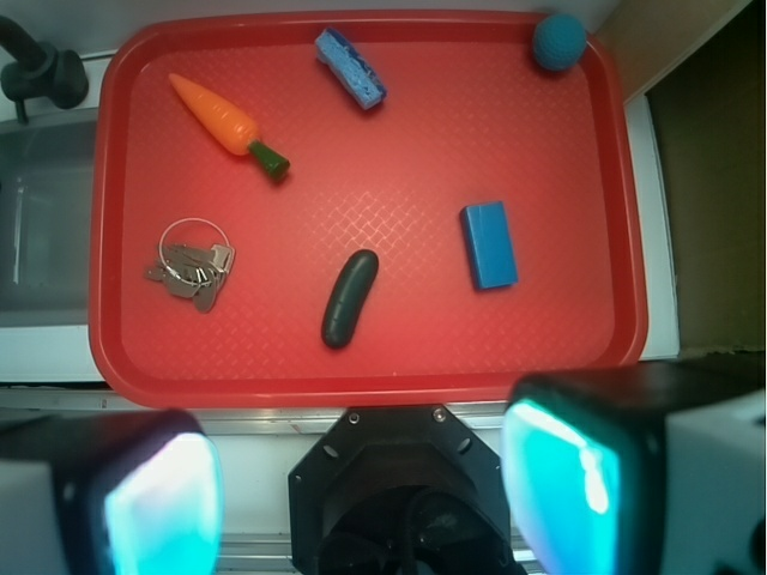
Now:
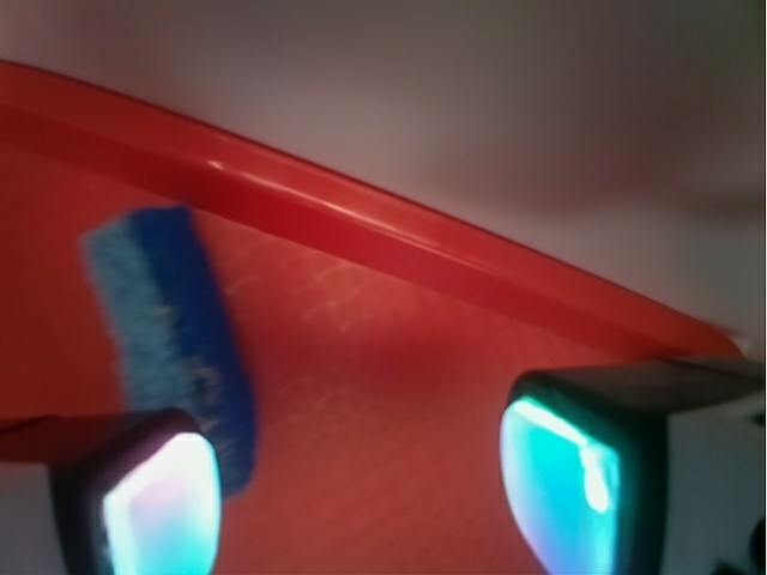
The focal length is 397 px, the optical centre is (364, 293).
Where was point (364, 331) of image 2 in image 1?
[421, 62]
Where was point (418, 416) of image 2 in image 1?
[452, 83]
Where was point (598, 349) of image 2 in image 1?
[513, 43]
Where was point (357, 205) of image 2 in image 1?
[403, 18]
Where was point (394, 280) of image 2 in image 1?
[425, 44]
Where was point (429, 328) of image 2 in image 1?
[444, 55]
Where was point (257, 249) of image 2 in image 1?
[376, 49]
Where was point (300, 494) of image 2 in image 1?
[420, 119]
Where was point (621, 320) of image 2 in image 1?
[509, 22]
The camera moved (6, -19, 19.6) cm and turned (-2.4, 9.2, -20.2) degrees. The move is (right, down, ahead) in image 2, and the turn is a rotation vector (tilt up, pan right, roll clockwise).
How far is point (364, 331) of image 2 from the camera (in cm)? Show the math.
Same point in image 1: (421, 62)
Lens distortion: small
Without the rotation = (421, 62) rotated by (2.4, -9.2, 20.2) degrees = (438, 69)
Shift in y = 69 - 331 = -262 px
Pixels from centre = 69 - 293 = -224 px
Depth = (focal length × move down - pixels from centre × move ahead) / shift = (397 × (-19) - (-224) × 19.6) / (-262) = (-7543 - (-4390.4)) / (-262) = -3152.6 / (-262) = 12.0 cm
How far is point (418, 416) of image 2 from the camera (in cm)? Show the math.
Same point in image 1: (452, 83)
Lens distortion: small
Without the rotation = (452, 83) rotated by (2.4, -9.2, 20.2) degrees = (458, 102)
Shift in y = 102 - 416 = -314 px
Pixels from centre = 102 - 293 = -191 px
Depth = (focal length × move down - pixels from centre × move ahead) / shift = (397 × (-19) - (-191) × 19.6) / (-314) = (-7543 - (-3743.6)) / (-314) = -3799.4 / (-314) = 12.1 cm
